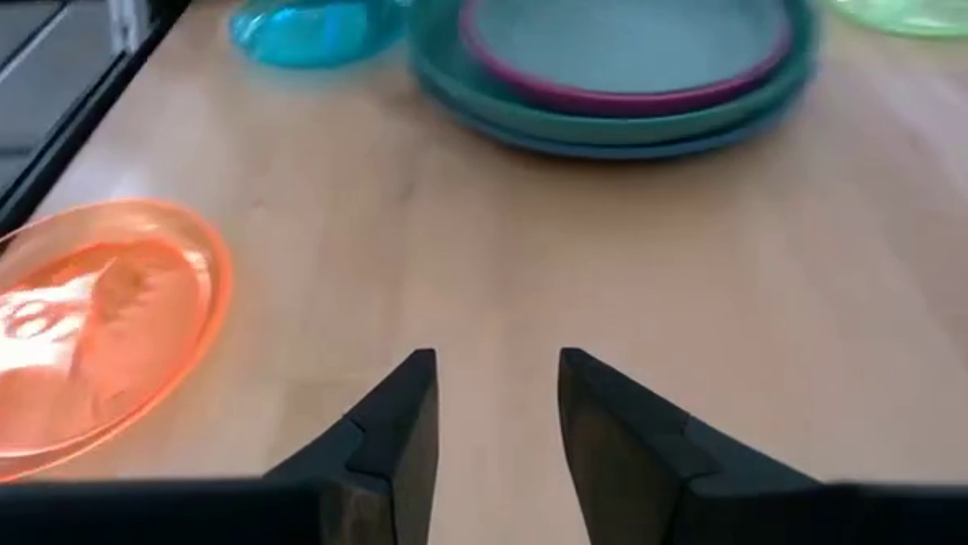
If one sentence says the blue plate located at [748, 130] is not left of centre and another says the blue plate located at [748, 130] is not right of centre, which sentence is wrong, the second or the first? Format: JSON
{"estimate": "the second"}
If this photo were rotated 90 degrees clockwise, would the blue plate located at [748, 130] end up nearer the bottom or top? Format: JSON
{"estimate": "bottom"}
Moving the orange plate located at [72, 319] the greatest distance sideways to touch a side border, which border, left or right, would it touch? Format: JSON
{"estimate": "right"}
